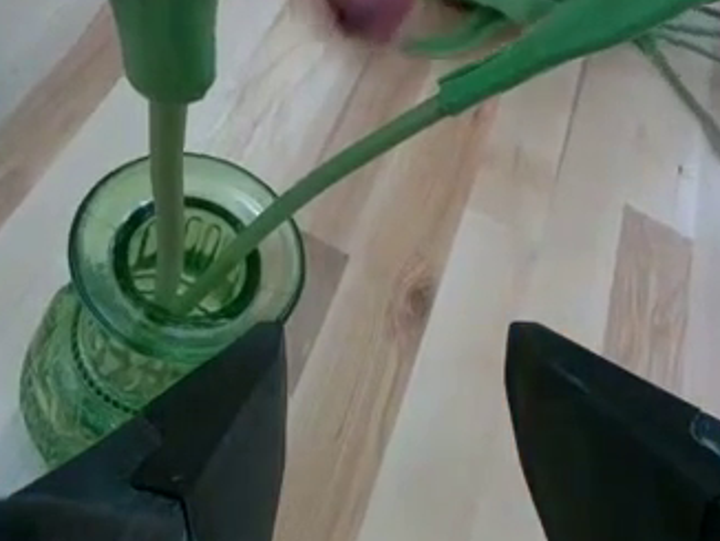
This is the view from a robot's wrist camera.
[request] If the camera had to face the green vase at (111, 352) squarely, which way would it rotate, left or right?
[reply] left
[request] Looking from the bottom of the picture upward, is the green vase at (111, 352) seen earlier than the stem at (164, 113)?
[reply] yes
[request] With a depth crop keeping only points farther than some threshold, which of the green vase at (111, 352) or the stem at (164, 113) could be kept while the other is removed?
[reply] the green vase
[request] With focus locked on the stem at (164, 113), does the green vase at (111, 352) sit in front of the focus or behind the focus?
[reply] behind the focus
